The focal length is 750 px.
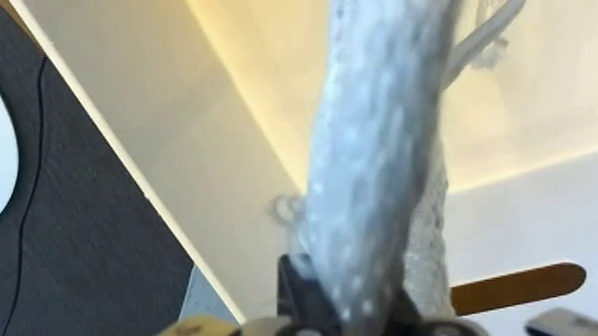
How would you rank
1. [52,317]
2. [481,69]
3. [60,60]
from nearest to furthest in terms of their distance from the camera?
[60,60]
[481,69]
[52,317]

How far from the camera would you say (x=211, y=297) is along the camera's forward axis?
101.5 centimetres

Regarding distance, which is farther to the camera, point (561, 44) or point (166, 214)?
point (561, 44)

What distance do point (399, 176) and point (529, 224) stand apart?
405 mm

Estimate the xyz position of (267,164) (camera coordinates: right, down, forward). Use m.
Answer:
(-0.024, -0.002, 0.561)

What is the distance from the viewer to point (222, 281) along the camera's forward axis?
46.0 centimetres

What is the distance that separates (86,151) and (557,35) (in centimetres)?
112.5

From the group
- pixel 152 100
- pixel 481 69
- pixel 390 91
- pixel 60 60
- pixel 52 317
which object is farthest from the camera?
pixel 52 317

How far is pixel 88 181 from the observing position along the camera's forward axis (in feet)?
4.904

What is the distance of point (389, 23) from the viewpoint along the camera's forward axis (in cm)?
13.6

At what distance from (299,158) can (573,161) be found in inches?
7.44

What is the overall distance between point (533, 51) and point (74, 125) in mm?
1095

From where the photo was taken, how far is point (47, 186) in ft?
4.962

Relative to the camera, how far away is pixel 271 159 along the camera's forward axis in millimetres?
566

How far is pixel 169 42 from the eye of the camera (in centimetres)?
48.3

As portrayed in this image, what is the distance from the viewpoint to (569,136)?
1.753ft

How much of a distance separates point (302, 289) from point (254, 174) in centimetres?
39.6

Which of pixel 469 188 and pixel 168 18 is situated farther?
pixel 469 188

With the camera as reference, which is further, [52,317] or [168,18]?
[52,317]

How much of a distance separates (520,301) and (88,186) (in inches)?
46.13

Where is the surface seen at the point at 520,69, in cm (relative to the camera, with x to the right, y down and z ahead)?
(14.1, -6.3, 51.2)

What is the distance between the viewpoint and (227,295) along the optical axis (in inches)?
18.18

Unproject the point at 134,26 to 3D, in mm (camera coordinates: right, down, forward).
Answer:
(-99, -85, 450)
